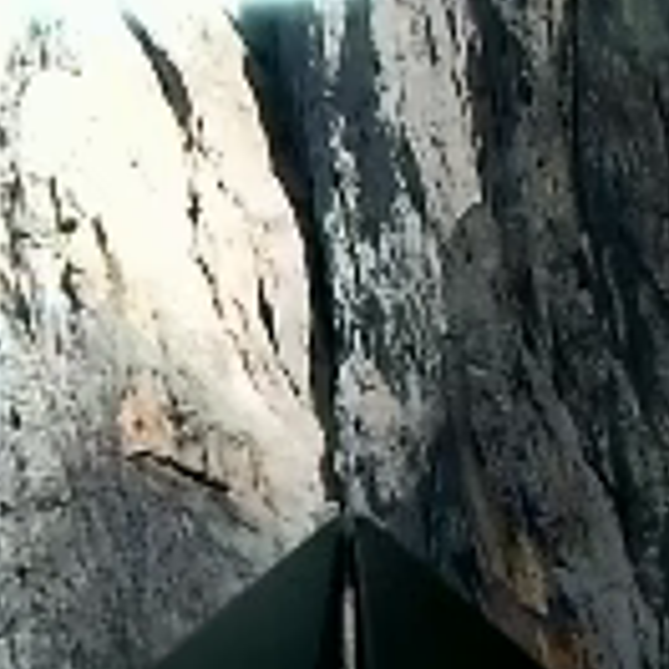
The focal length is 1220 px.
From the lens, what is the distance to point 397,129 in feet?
1.575

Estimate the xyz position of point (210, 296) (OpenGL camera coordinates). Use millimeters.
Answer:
(-45, 14, -444)

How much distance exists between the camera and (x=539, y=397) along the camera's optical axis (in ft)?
1.624

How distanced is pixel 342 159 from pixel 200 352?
9.4 cm

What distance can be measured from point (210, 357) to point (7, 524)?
0.093 meters

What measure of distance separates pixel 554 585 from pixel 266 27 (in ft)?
0.813

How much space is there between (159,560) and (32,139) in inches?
6.06

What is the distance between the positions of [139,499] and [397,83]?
0.624 ft

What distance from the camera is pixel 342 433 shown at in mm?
461

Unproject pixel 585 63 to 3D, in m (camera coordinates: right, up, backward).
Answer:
(0.105, 0.114, -0.516)

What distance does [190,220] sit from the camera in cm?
44.4

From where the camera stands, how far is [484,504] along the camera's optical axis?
482 millimetres

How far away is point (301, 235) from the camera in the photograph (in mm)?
461

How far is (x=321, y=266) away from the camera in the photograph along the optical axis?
18.24 inches

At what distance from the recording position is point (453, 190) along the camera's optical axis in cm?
48.7

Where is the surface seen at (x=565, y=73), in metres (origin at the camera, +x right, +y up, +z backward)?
(0.096, 0.109, -0.512)

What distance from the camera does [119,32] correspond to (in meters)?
0.439

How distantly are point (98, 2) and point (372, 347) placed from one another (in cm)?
16.1
